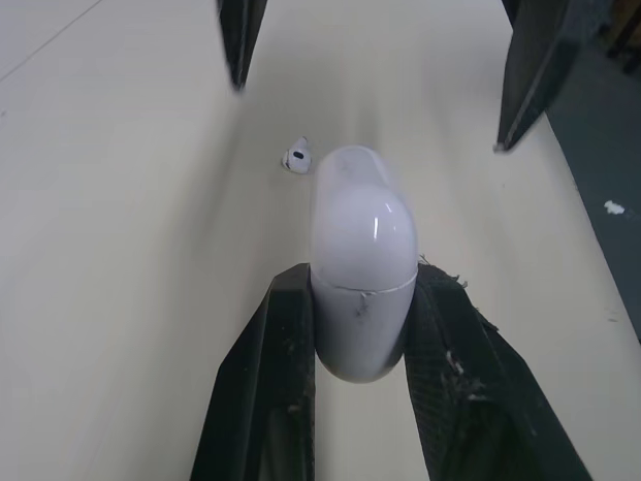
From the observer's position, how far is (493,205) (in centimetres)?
24.9

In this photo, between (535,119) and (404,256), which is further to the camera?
(535,119)

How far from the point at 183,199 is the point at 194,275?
0.051 metres

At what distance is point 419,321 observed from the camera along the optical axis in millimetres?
72

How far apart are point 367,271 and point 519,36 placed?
8.5cm

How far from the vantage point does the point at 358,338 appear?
7.4 centimetres

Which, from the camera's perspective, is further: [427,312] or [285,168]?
[285,168]

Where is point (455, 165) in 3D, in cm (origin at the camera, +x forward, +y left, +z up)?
(26.9, -9.0, 5.0)

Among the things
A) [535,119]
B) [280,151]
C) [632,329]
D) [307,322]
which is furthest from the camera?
[280,151]

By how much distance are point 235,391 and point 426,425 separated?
0.033 meters

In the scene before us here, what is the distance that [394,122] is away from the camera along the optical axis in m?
0.291

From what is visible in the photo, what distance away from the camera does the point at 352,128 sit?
28.1 cm

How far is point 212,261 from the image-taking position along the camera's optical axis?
20.2cm

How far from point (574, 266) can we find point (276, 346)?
221 millimetres

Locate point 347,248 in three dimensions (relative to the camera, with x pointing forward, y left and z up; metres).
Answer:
(0.070, -0.005, -0.001)

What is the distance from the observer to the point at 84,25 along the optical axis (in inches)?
13.07

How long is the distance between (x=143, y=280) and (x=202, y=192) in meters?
0.062

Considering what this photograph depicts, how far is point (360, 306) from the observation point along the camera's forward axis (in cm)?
7.1

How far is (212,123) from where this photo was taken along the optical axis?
0.878ft

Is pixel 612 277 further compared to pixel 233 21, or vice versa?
pixel 612 277

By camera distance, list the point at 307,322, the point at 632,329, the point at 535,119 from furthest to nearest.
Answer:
the point at 632,329 → the point at 535,119 → the point at 307,322

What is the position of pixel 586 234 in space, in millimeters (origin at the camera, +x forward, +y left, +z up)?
(244, -163, 3)

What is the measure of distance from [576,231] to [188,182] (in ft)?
0.769
